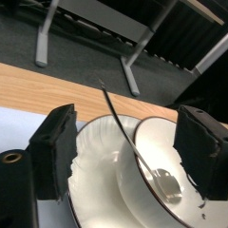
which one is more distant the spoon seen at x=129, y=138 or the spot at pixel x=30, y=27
the spot at pixel x=30, y=27
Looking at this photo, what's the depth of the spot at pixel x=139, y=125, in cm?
18.9 cm
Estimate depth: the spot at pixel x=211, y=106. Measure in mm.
1540 mm
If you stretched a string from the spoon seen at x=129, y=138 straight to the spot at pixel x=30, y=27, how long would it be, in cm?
162.6 cm
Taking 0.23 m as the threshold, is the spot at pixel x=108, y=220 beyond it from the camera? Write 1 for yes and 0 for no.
0
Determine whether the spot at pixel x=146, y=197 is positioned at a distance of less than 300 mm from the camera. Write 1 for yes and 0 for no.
1
